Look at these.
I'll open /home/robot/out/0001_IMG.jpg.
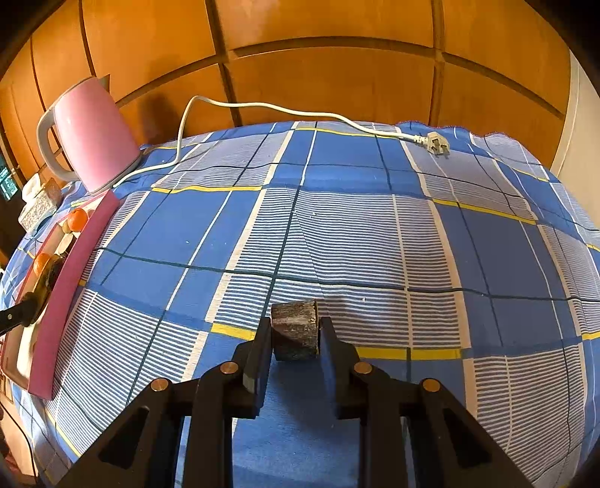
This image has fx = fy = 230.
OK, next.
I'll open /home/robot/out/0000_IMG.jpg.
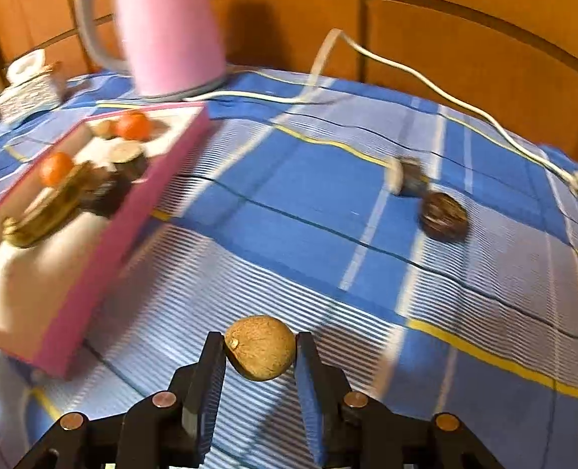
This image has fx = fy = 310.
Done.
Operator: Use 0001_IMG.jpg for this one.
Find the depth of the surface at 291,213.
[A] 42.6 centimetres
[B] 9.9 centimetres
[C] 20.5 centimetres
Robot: [C] 20.5 centimetres
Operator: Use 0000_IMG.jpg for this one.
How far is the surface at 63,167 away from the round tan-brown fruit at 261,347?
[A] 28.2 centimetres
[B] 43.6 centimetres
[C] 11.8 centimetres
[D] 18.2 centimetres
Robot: [A] 28.2 centimetres
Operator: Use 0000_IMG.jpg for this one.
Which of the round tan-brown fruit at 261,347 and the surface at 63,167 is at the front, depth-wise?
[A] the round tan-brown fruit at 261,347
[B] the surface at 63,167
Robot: [A] the round tan-brown fruit at 261,347
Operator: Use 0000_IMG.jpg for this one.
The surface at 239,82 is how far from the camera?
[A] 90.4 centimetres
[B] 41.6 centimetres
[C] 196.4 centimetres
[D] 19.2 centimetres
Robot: [B] 41.6 centimetres
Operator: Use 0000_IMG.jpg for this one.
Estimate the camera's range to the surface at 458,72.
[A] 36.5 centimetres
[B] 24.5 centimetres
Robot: [A] 36.5 centimetres
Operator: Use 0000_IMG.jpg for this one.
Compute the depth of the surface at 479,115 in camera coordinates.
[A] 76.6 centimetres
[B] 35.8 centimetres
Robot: [B] 35.8 centimetres
